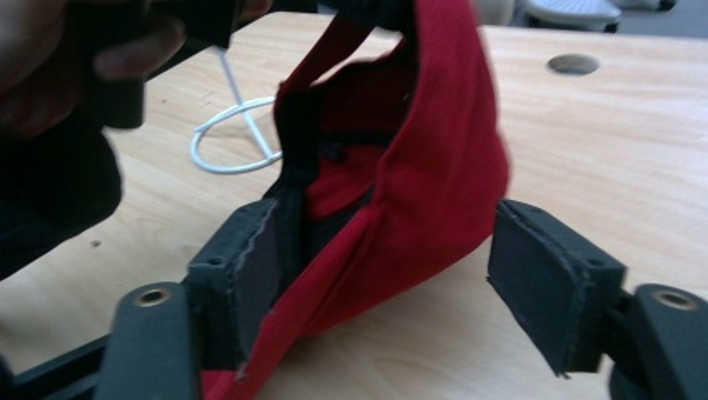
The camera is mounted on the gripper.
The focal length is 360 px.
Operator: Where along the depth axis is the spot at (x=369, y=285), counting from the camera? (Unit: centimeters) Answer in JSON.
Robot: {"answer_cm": 18}
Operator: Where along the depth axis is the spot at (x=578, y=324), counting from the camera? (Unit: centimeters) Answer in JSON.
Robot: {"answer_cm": 7}
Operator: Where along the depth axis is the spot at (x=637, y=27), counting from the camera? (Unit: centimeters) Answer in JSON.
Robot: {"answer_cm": 153}
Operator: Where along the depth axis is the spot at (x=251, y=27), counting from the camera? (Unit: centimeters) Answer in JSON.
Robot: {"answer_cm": 66}
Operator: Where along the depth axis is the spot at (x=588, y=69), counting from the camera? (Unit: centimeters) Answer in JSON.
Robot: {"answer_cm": 38}
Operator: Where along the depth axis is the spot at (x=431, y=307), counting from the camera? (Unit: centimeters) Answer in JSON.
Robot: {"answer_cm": 22}
